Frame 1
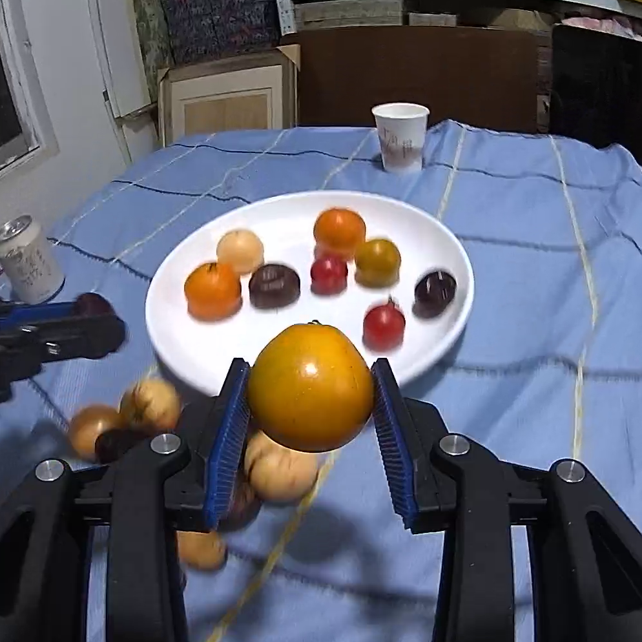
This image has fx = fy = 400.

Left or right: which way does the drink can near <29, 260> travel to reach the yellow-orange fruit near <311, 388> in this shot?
right
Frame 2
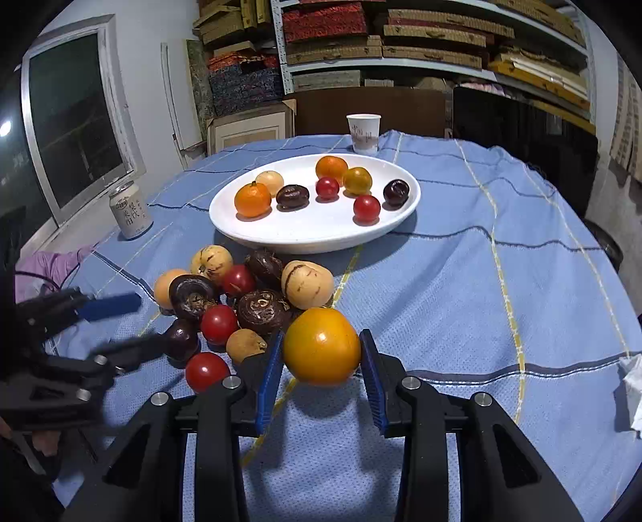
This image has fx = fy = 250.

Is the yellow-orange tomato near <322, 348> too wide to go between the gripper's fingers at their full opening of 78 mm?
no
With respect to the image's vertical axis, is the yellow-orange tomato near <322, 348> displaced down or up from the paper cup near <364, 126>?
down
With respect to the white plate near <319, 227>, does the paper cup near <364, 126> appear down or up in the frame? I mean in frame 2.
up
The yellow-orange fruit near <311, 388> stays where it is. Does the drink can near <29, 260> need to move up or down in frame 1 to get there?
down
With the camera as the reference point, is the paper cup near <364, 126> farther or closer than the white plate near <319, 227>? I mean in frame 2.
farther
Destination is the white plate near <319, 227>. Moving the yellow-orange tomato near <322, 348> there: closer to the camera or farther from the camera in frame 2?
farther
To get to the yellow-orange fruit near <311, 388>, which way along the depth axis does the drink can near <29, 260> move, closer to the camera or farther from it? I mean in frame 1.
closer
